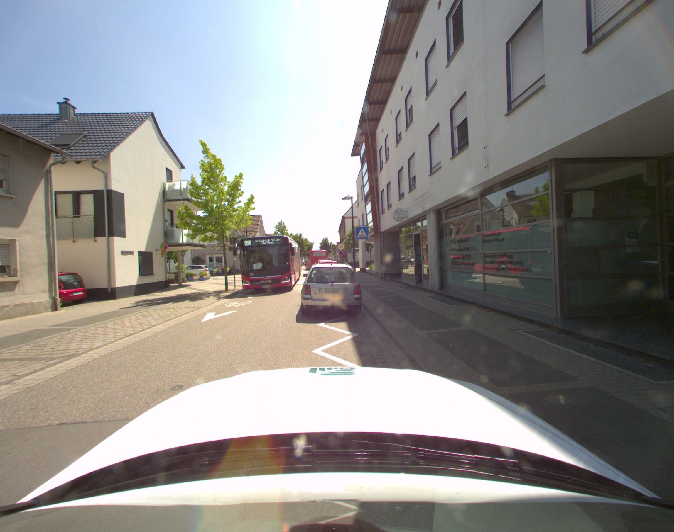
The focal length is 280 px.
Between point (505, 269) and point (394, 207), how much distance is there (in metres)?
9.29

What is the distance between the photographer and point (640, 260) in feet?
19.1

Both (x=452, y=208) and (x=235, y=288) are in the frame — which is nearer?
(x=452, y=208)

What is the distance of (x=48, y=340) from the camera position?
6.33 meters

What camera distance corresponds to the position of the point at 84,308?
1112 centimetres

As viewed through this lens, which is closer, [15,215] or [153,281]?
[15,215]

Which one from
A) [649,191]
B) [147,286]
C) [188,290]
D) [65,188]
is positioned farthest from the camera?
[188,290]

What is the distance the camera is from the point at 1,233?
870 centimetres

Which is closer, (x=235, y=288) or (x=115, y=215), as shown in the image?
(x=115, y=215)

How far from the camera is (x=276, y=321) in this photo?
725 cm

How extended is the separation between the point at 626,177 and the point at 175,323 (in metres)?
11.3

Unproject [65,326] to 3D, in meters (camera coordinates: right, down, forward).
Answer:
(-7.64, 1.67, 7.80)

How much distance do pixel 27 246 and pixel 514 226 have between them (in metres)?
15.1

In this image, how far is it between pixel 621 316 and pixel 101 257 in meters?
18.7

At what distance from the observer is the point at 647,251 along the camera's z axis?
5873 millimetres

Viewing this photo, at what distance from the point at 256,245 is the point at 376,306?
26.0 feet

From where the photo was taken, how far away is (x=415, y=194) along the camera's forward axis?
12.1m

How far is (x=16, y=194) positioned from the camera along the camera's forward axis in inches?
360

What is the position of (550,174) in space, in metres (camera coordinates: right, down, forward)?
(4.14, -1.77, 5.63)

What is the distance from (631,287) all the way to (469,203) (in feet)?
16.8

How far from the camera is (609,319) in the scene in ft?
17.8

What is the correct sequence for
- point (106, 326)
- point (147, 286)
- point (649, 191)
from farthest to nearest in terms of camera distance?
point (147, 286) → point (106, 326) → point (649, 191)

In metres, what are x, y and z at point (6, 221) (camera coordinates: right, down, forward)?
(-10.73, -1.42, 8.86)
